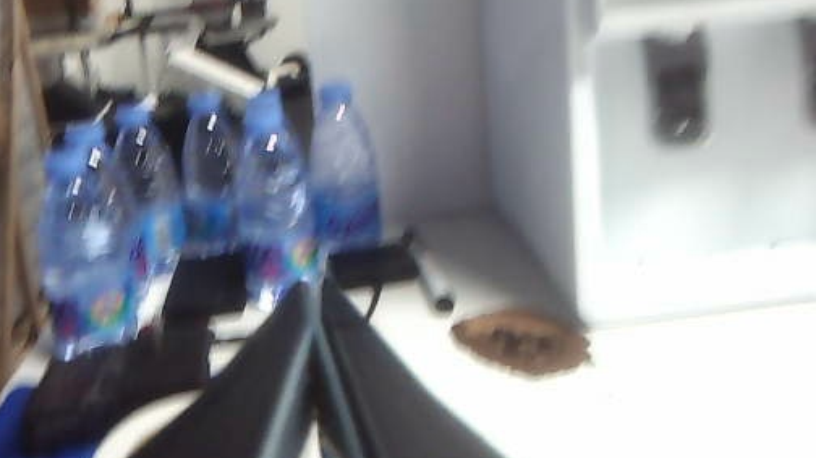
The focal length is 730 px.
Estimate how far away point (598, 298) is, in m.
0.541
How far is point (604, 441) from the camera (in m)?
0.434
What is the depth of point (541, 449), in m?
0.435
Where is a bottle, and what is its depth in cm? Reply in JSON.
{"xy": [347, 193], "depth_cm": 71.1}
